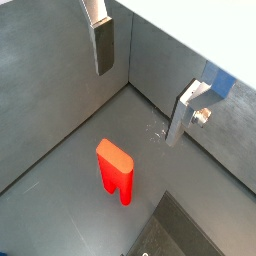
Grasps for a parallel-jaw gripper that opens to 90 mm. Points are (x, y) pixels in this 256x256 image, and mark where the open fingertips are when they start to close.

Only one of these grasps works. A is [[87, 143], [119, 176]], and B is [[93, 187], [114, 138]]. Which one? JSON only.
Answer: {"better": "B", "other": "finger_hits_object"}

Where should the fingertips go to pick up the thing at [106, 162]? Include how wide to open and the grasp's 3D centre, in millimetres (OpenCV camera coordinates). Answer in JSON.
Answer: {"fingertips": [[102, 187], [125, 151]], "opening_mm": 55, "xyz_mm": [-15, 43, 230]}

